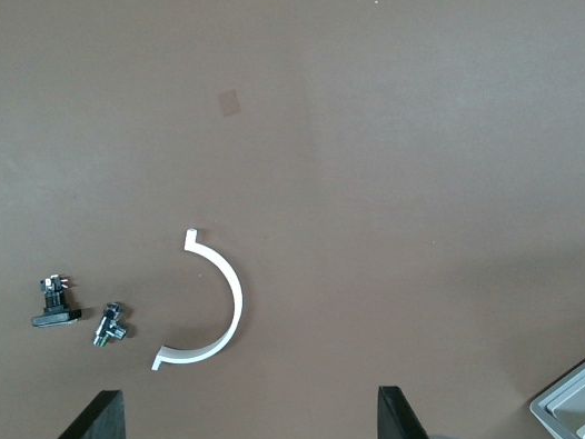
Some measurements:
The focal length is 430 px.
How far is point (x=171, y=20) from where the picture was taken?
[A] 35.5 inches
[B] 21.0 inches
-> [B] 21.0 inches
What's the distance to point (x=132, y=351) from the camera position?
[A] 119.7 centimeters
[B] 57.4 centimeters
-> [B] 57.4 centimeters
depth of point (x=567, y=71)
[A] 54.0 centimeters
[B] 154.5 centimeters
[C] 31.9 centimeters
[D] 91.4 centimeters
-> [A] 54.0 centimeters
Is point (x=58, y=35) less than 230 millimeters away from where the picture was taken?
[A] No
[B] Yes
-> [A] No
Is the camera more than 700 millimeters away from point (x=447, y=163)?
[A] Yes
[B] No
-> [B] No
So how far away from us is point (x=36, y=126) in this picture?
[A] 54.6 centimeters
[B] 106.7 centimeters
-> [A] 54.6 centimeters
